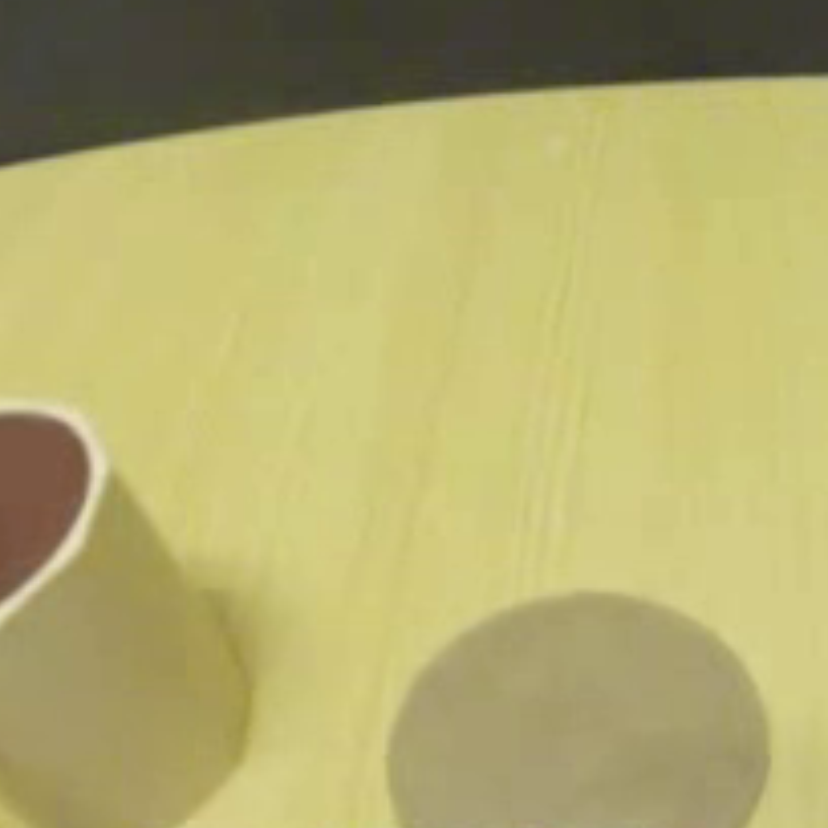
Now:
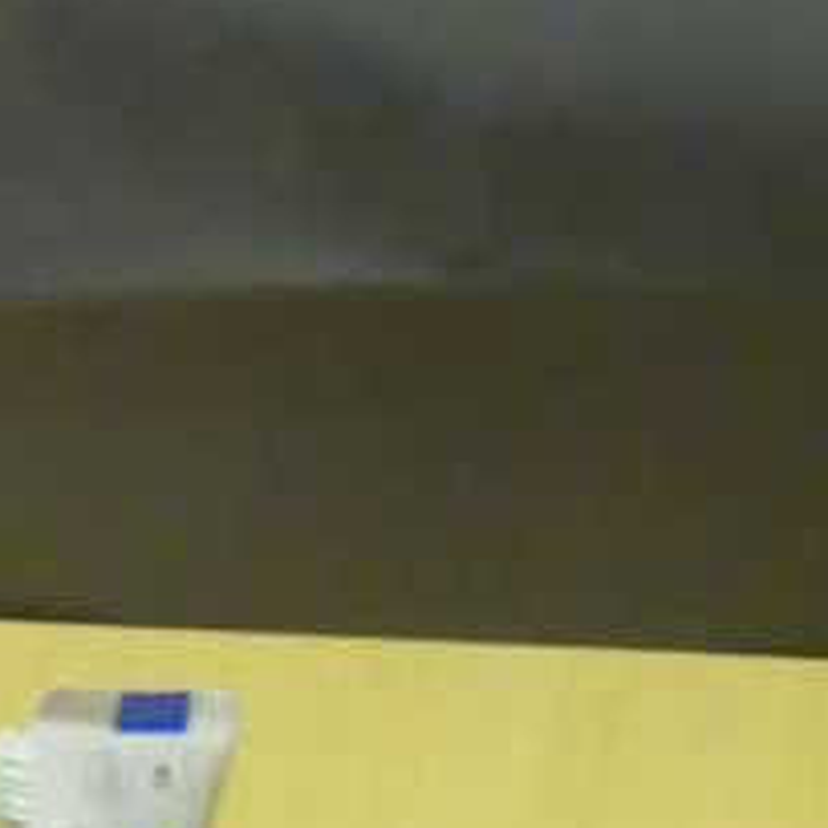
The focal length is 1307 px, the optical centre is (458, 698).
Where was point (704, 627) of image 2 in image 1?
[567, 82]
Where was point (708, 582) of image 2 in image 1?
[562, 39]
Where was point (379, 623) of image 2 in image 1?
[269, 124]
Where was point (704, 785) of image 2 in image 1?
[579, 206]
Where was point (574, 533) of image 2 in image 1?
[430, 11]
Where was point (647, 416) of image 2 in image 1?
out of view
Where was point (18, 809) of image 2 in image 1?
moved
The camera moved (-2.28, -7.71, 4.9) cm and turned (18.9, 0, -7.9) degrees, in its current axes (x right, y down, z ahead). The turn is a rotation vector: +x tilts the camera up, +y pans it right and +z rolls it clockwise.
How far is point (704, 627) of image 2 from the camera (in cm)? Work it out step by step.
Match in image 1: (567, 82)
Lens distortion: too large to triangulate
Depth ≈ 51.1 cm
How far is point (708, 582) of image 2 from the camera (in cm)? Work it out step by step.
Match in image 1: (562, 39)
Lens distortion: too large to triangulate
Depth ≈ 49.4 cm
